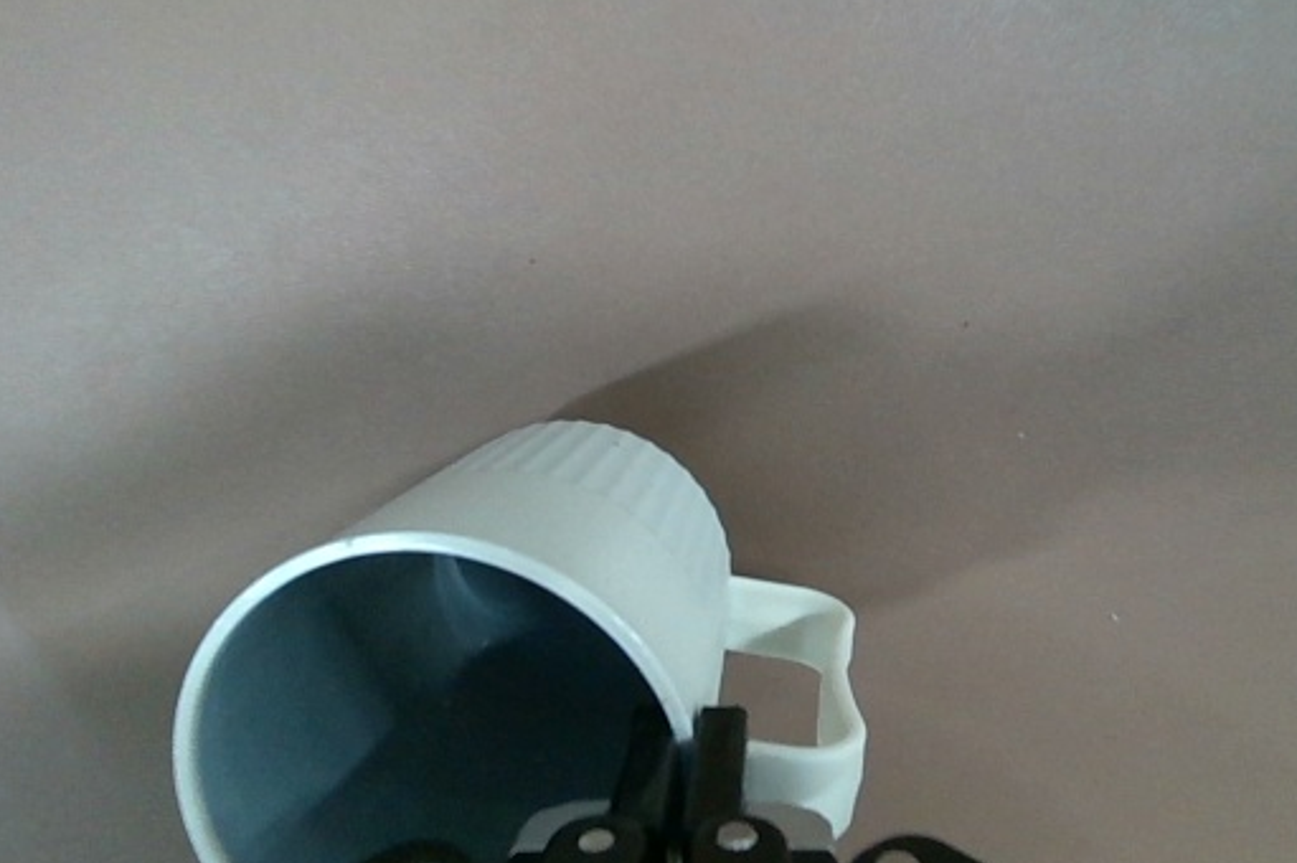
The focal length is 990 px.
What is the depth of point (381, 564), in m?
0.208
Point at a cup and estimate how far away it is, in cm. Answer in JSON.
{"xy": [437, 673], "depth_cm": 22.0}
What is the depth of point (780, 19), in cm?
23.1
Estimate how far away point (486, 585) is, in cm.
23.9
